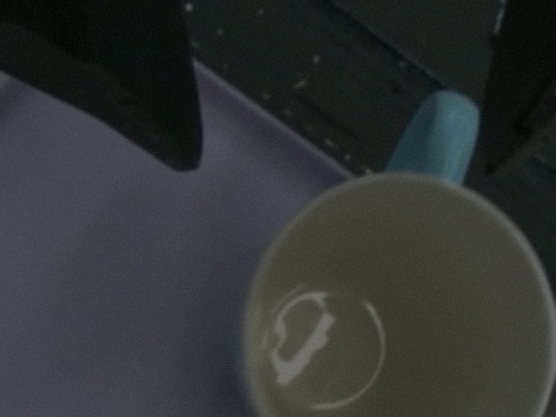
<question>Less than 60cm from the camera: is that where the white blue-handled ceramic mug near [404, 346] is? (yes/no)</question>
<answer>yes</answer>
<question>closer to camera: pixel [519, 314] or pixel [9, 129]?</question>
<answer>Closer: pixel [519, 314]</answer>
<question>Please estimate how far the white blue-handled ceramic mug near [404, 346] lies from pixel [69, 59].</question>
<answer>~18.4cm</answer>
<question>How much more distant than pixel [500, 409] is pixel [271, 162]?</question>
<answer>My estimate is 10.4cm.</answer>
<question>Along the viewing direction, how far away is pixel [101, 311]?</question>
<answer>Somewhere near 24.8cm.</answer>
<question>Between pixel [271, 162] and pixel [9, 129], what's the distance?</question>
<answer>Around 10.1cm.</answer>
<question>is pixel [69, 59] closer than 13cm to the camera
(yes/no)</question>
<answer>yes</answer>
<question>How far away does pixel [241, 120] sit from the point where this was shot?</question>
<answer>Depth: 27.1cm.</answer>
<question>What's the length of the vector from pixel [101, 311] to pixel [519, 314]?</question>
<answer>That's roughly 15.3cm.</answer>
